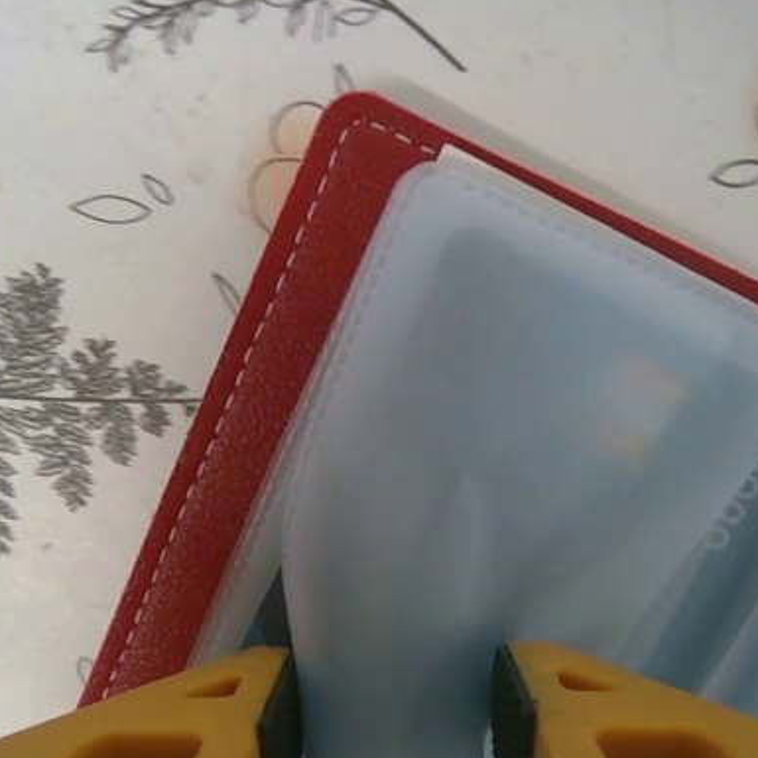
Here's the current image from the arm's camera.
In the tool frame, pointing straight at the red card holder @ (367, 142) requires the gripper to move up.
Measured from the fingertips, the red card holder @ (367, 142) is 6.5 centimeters away.
